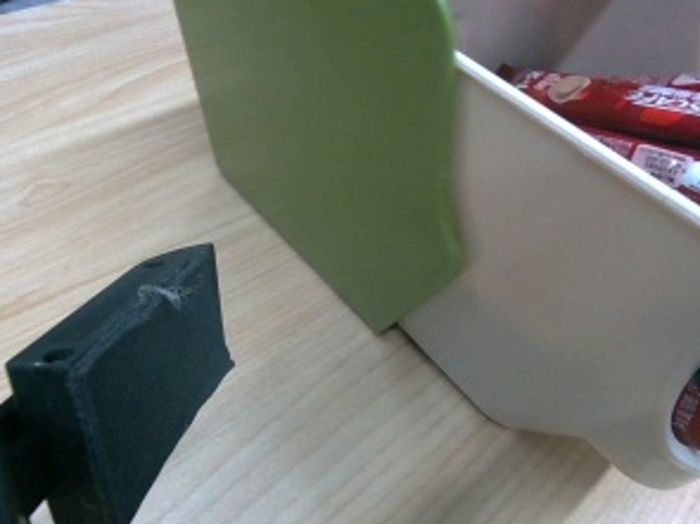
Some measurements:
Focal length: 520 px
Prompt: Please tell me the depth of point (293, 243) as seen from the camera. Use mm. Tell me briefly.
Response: Looking through the camera, point (293, 243) is about 215 mm away.

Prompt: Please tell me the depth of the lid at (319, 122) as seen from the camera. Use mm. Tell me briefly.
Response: Looking through the camera, the lid at (319, 122) is about 149 mm away.

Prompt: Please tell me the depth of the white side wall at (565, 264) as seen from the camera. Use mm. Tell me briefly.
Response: Looking through the camera, the white side wall at (565, 264) is about 90 mm away.

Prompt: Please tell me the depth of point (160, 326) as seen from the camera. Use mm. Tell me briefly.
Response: Looking through the camera, point (160, 326) is about 77 mm away.

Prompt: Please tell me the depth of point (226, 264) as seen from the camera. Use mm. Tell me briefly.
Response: Looking through the camera, point (226, 264) is about 217 mm away.

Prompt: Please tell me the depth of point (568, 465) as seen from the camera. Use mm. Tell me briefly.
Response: Looking through the camera, point (568, 465) is about 159 mm away.

